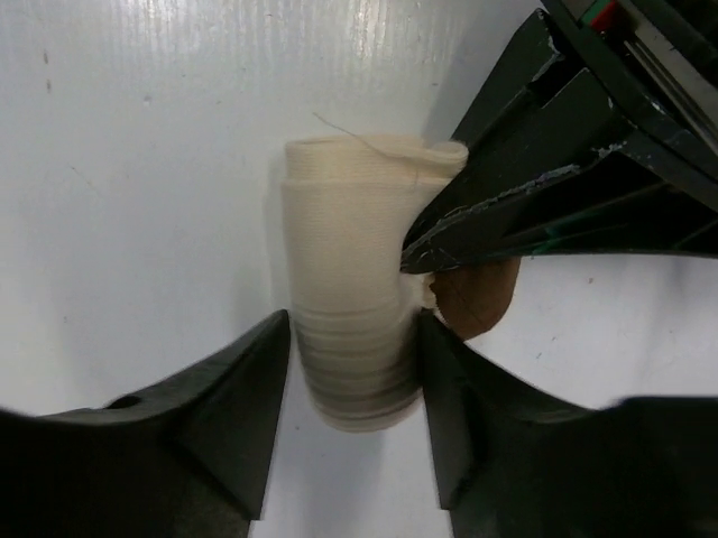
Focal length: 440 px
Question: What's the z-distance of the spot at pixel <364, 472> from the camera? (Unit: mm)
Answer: About 198 millimeters from the camera.

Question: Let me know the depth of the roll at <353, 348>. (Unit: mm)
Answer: Its depth is about 135 millimeters.

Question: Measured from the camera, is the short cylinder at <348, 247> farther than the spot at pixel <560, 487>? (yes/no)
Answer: yes

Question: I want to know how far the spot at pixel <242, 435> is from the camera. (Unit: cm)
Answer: About 9.5 centimeters from the camera.

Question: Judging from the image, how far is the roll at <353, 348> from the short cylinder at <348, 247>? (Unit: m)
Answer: Around 0.032 meters, point to point.

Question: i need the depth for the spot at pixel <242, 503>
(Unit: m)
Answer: 0.094 meters from the camera.

